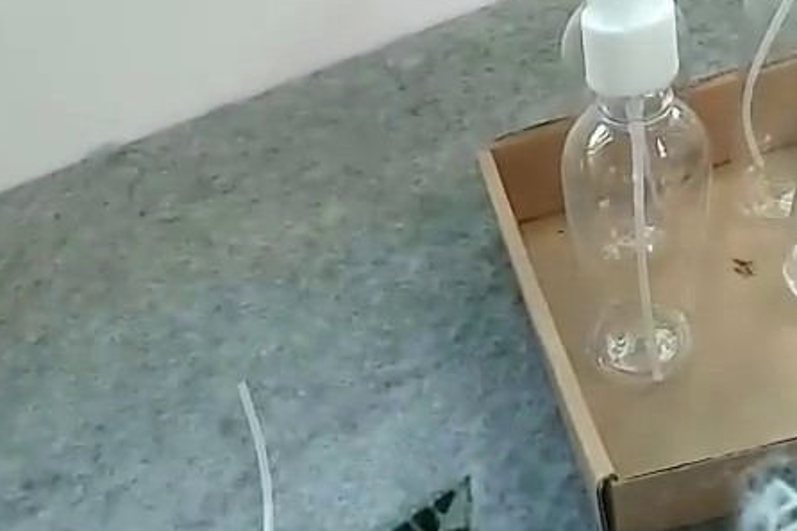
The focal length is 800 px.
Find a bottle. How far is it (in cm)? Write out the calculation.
Pixel: (635, 151)
Endpoints: (562, 170), (710, 170)
Span in the image = 710 - 562 = 148 px
Actual span ≈ 4.1 cm
Depth = focal length · actual span / span in the image = 800 · 4.1 / 148 = 22.2 cm
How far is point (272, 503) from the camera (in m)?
0.27
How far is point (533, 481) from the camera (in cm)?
26.1
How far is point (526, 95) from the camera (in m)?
0.38
